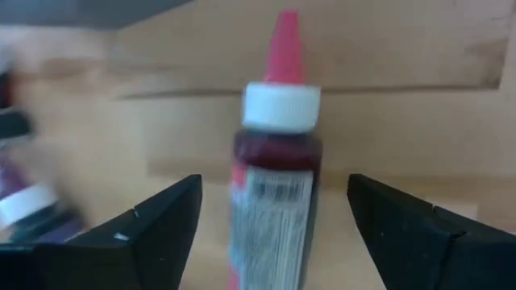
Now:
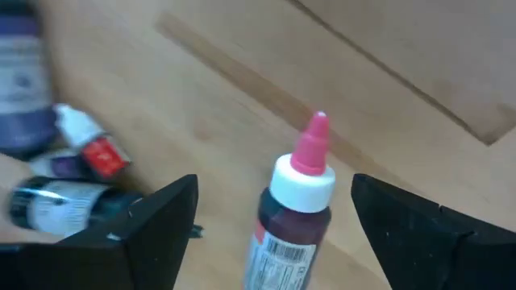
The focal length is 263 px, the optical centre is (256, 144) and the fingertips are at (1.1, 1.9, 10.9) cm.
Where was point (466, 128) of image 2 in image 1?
[455, 88]
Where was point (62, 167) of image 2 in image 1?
out of view
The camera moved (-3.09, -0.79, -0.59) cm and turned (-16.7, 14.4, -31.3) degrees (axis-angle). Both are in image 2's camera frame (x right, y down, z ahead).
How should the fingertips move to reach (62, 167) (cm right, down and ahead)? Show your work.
In image 1: out of view, so can't triangulate
Depth ≈ 15.8 cm
Right of the camera = (x − centre x) × depth / focal length = (62 − 256) × 15.8 / 263 = -11.7 cm
Down from the camera = (y − centre y) × depth / focal length = (167 − 144) × 15.8 / 263 = 1.4 cm
From the fingertips = (right, down, depth) − fingertips = (-11.7, 1.4, 15.8) − (1.1, 1.9, 10.9) = (-12.8, -0.5, 4.9) cm
Is that point where the fingertips would close? no
